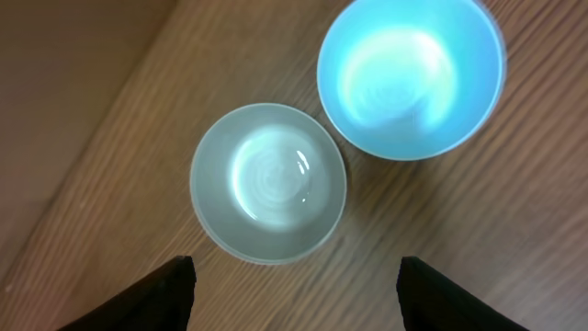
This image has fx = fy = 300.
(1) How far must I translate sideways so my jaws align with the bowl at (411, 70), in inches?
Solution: 3.8 inches right.
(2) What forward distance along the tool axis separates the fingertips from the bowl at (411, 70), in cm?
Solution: Roughly 18.1 centimetres.
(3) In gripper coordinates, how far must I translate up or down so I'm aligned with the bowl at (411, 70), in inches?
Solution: 1.6 inches up.
